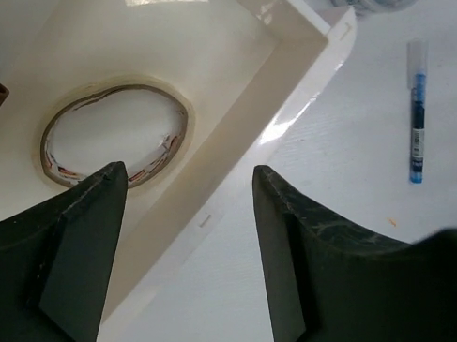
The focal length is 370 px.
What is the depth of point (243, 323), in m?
0.396
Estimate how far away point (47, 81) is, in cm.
23.2
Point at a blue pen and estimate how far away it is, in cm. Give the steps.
Pixel: (418, 47)
Opposite edges: (418, 40), (418, 183)
Apparent size = 183 - 40 = 143 px
True size ≈ 14.2 cm
Distance = focal length × true size / apparent size = 370 × 14.2 / 143 = 36.7 cm
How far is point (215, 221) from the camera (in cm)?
20.3
